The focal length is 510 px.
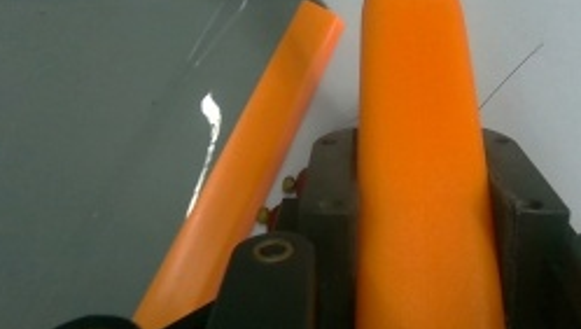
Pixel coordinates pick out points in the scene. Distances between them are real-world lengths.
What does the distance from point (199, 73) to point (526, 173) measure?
0.121 m

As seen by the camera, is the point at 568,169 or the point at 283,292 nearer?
the point at 283,292

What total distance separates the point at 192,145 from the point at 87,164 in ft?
0.101

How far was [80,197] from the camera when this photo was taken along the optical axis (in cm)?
15.8

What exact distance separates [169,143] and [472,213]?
0.108 m

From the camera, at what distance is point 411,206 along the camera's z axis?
8.2cm

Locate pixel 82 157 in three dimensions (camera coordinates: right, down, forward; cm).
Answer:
(-6.2, -0.2, 16.4)

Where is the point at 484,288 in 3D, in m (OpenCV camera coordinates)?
(0.029, 0.019, 0.074)

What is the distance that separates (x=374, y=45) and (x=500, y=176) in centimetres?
4.1

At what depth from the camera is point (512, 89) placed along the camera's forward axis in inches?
6.70

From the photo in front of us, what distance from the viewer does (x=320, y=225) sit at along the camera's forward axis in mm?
78

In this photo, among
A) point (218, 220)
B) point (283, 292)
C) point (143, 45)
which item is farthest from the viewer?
point (143, 45)

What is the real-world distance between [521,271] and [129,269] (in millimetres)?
109

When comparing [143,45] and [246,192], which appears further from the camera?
[143,45]

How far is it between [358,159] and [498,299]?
3.5 cm

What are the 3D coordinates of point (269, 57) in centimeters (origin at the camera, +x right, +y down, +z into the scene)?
(-0.7, -3.7, 17.8)

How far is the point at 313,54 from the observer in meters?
0.172

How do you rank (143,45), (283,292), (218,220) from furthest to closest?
(143,45) > (218,220) > (283,292)

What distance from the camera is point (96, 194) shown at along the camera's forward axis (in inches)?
6.22

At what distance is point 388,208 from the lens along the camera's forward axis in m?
0.083

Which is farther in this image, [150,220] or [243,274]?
[150,220]

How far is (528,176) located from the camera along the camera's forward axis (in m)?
0.082

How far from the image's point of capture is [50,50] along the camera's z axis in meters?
0.181
